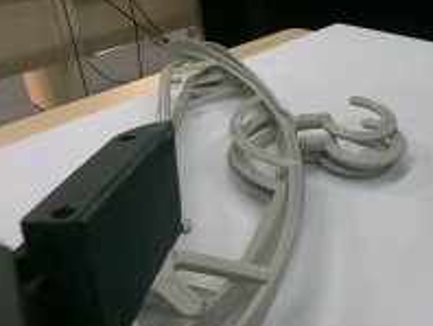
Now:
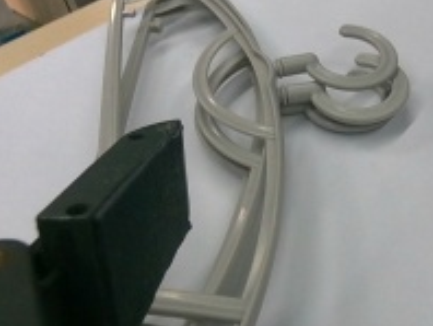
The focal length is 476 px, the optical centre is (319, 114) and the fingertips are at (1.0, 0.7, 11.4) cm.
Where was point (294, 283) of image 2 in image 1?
[307, 277]
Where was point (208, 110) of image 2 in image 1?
[241, 146]
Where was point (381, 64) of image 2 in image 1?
[383, 125]
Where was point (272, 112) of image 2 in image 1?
[294, 150]
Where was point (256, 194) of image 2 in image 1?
[279, 207]
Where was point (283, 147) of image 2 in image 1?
[302, 179]
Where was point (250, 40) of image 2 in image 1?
[276, 102]
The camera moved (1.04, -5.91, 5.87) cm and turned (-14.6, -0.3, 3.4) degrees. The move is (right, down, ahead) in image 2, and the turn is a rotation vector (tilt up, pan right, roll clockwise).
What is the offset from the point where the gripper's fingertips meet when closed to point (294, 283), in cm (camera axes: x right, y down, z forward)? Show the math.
Same point in image 1: (307, 277)
Lens distortion: small
With the camera's turn undone = (307, 277) rotated by (14.6, 0.3, -3.4) degrees = (316, 150)
Shift in y = 150 - 283 = -133 px
Pixels from centre = 150 - 114 = 36 px
Depth = (focal length * move down - pixels from centre * move ahead) / shift = (476 * (-5.91) - 36 * 5.87) / (-133) = (-2813.16 - 211.32) / (-133) = -3024.48 / (-133) = 22.7 cm
Right of the camera = (x - centre x) * depth / focal length = (294 - 319) * 22.7 / 476 = -1.2 cm
Down from the camera = (y - centre y) * depth / focal length = (283 - 114) * 22.7 / 476 = 8.1 cm
From the fingertips = (right, down, depth) - fingertips = (-1.2, 8.1, 22.7) - (1.0, 0.7, 11.4) = (-2.2, 7.4, 11.3) cm
Would closing now pinch that exact spot? no
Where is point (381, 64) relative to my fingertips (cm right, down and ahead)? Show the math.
Same point in image 1: (383, 125)
Lens distortion: small
With the camera's turn undone = (383, 125) rotated by (14.6, 0.3, -3.4) degrees = (384, -2)
Shift in y = -2 - 64 = -66 px
Pixels from centre = -2 - 114 = -116 px
Depth = (focal length * move down - pixels from centre * move ahead) / shift = (476 * (-5.91) - (-116) * 5.87) / (-66) = (-2813.16 - (-680.92)) / (-66) = -2132.24 / (-66) = 32.3 cm
Right of the camera = (x - centre x) * depth / focal length = (381 - 319) * 32.3 / 476 = 4.2 cm
Down from the camera = (y - centre y) * depth / focal length = (64 - 114) * 32.3 / 476 = -3.4 cm
From the fingertips = (right, down, depth) - fingertips = (4.2, -3.4, 32.3) - (1.0, 0.7, 11.4) = (3.2, -4.1, 20.9) cm
Would closing now pinch that exact spot? no
